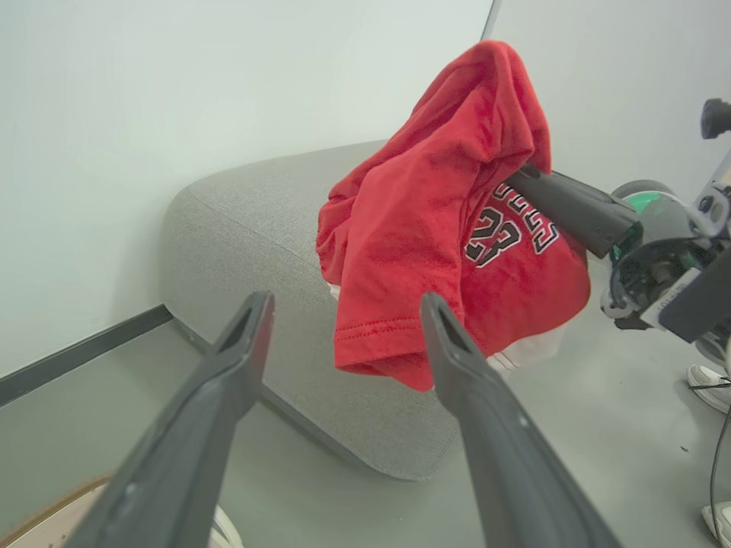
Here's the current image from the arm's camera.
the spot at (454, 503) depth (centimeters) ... 59
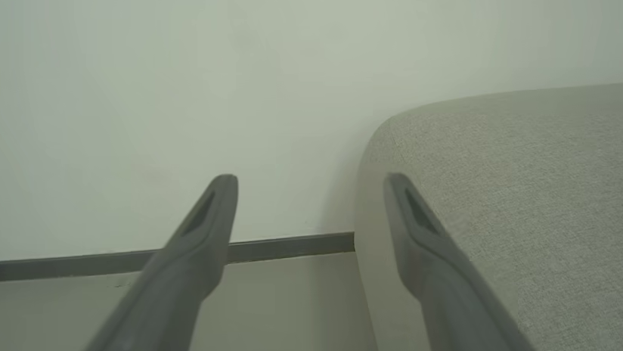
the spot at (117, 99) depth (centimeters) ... 54
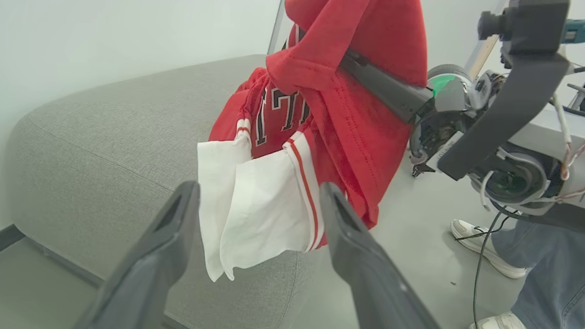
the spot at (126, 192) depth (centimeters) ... 40
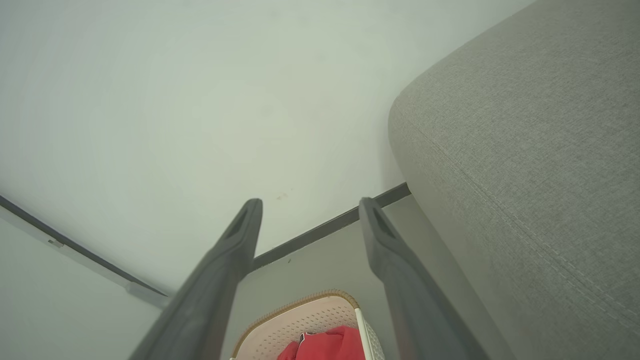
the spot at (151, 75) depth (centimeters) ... 48
